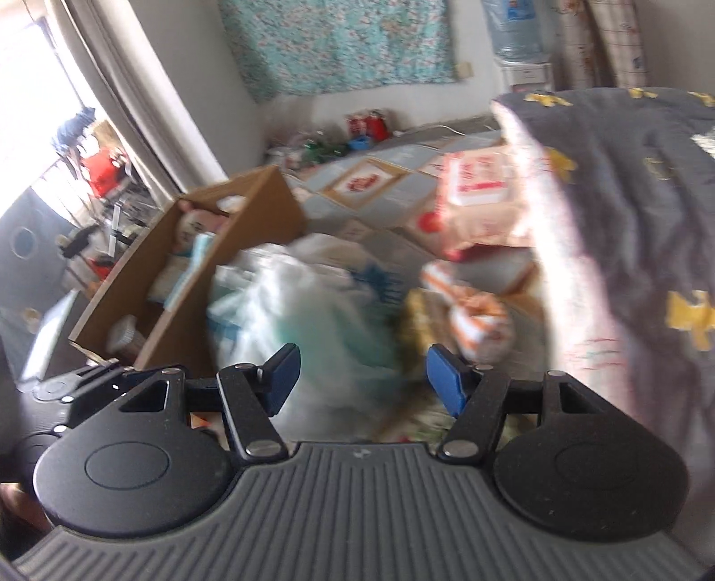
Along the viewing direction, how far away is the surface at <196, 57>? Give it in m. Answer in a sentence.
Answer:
It's 1.48m away.
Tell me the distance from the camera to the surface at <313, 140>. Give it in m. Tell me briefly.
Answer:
Approximately 2.01m.
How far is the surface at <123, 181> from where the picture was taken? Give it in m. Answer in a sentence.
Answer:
The depth is 1.87m.
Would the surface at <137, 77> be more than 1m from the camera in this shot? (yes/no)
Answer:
yes
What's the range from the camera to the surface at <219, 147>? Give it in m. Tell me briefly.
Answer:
Depth: 1.72m.
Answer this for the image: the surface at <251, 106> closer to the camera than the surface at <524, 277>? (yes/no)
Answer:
no
